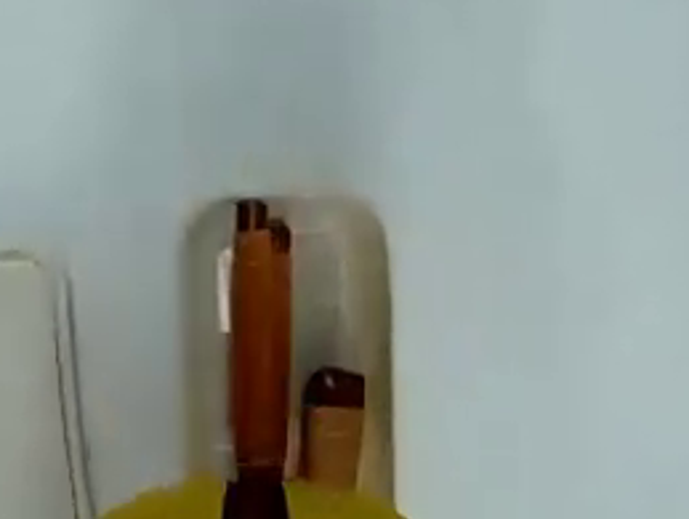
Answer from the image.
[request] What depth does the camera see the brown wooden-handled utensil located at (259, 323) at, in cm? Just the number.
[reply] 12.7
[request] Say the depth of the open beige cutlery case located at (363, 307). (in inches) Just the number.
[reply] 6.2
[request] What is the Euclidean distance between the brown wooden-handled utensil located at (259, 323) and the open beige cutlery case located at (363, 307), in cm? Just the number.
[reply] 3.8
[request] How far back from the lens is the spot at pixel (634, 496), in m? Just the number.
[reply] 0.168
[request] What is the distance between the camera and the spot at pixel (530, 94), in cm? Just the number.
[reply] 19.0
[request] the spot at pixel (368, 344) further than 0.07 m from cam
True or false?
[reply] True.
